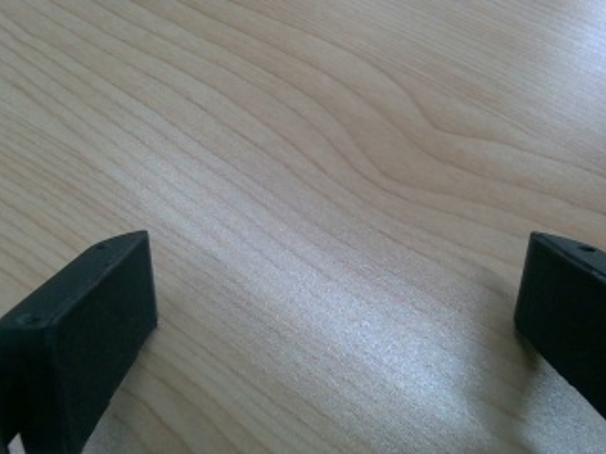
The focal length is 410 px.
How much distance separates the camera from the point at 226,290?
0.341 feet

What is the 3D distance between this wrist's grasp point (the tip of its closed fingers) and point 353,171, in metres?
0.027

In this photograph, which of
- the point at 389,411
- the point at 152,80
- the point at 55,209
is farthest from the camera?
the point at 152,80

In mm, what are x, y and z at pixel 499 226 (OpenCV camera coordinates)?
(53, 0, 112)

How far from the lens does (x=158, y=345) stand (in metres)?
0.098

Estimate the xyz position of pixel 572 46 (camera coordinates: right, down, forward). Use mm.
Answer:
(95, -64, 145)

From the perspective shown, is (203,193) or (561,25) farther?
(561,25)

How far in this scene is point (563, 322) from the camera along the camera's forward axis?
77mm

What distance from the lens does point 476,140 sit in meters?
0.126

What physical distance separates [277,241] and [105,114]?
0.072 m

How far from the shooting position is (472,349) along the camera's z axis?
0.097 metres

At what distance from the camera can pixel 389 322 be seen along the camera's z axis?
0.100 m

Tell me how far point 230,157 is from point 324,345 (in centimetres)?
6.1

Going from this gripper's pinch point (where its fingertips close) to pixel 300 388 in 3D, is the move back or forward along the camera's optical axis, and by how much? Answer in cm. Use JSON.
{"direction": "back", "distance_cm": 1.9}

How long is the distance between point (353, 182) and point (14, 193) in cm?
9.8

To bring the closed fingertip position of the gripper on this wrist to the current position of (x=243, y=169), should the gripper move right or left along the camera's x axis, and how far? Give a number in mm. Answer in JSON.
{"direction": "left", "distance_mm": 25}

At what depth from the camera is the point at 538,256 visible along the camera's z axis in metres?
0.082

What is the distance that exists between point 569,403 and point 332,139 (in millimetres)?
90

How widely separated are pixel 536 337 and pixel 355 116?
0.080m

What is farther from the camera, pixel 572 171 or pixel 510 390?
pixel 572 171

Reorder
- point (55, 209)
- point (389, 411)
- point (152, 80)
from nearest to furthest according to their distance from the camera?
1. point (389, 411)
2. point (55, 209)
3. point (152, 80)

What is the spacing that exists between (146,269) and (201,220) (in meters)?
0.031

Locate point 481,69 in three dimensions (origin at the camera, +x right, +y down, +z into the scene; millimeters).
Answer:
(61, -54, 140)

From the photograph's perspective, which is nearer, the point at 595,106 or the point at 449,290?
the point at 449,290

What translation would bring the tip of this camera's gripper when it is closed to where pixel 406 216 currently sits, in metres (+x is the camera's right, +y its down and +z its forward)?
(0.021, -0.011, 0.001)

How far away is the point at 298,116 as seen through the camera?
0.426ft

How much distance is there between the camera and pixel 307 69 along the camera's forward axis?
5.49 inches
